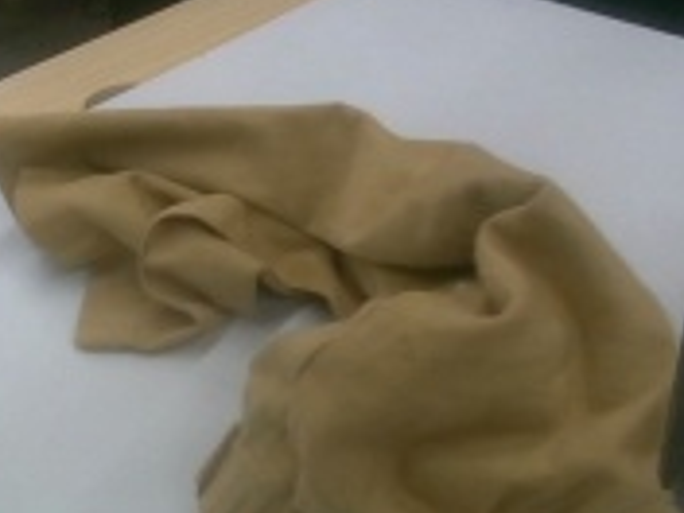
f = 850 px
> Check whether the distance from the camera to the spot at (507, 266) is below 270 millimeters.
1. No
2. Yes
2
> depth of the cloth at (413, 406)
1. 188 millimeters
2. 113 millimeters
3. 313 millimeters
1
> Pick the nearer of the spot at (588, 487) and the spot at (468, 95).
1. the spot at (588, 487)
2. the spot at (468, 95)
1
